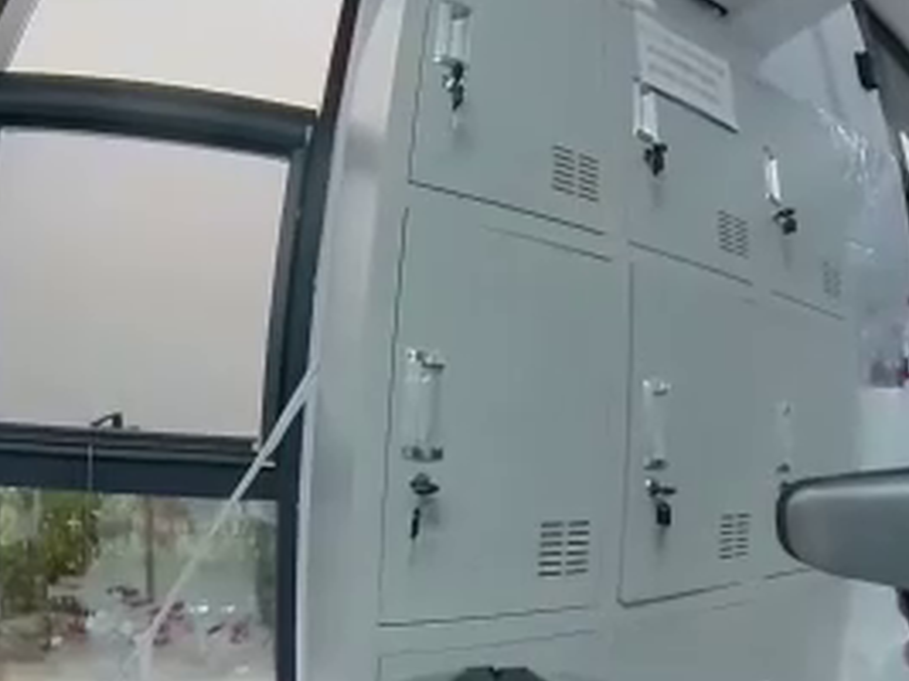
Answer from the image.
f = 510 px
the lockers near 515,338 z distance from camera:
55 cm
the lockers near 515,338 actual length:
44 cm
